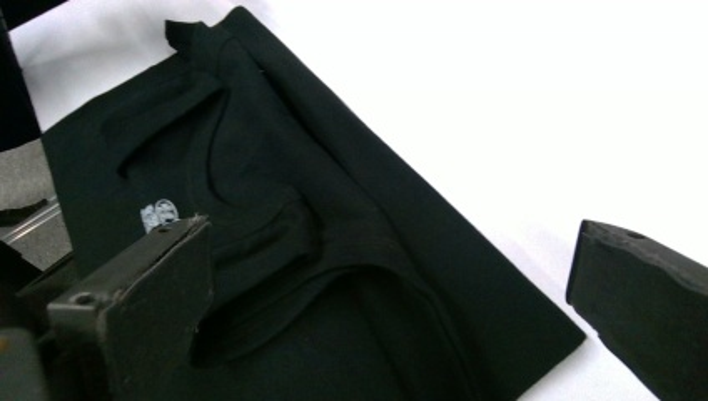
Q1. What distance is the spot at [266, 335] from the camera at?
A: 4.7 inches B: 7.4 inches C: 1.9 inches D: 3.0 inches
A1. B: 7.4 inches

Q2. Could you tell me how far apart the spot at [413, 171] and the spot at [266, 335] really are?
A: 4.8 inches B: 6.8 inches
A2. A: 4.8 inches

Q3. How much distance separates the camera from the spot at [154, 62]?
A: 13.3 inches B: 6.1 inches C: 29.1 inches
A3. A: 13.3 inches

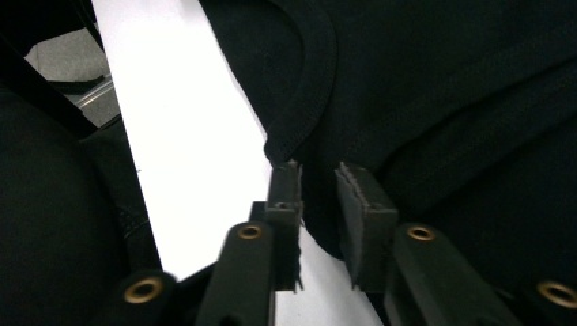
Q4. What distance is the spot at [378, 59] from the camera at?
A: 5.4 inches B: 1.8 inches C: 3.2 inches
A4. A: 5.4 inches

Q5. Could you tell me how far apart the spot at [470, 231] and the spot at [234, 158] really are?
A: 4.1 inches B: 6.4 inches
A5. A: 4.1 inches

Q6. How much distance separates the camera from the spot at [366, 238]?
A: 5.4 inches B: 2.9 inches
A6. B: 2.9 inches

